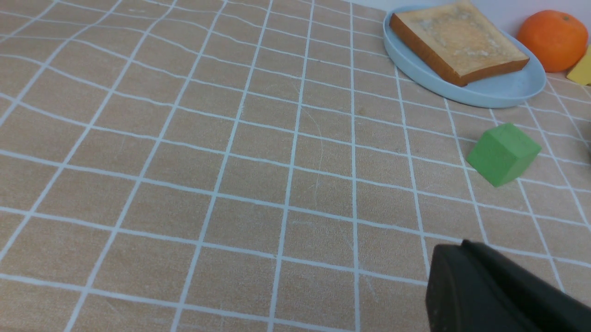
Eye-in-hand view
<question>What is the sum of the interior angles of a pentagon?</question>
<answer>540 degrees</answer>
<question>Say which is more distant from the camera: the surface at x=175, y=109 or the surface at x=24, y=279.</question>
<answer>the surface at x=175, y=109</answer>
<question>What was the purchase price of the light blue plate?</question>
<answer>The price of the plate cannot be determined from the photo.</answer>
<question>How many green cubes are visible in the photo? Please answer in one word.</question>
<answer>One</answer>
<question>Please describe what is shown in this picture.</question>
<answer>The picture shows a brown surface with a grid of pale lines, on which there are a slice of bread on a light blue plate, a round orange object and a green cube, with part of a dark gripper at the lower right.</answer>
